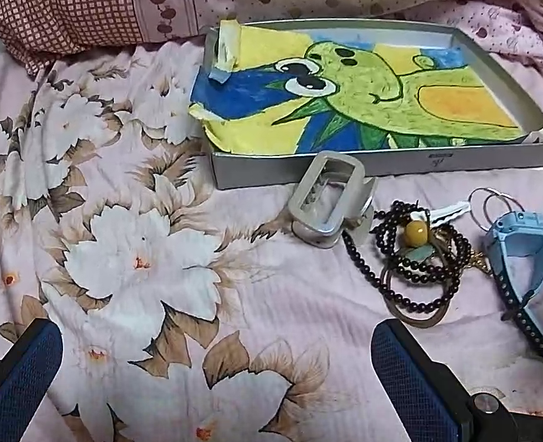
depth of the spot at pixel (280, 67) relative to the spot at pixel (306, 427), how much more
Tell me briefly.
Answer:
Close to 9.2 inches.
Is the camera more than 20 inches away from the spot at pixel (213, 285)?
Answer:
No
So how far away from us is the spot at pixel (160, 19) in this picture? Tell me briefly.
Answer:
Maybe 15.7 inches.
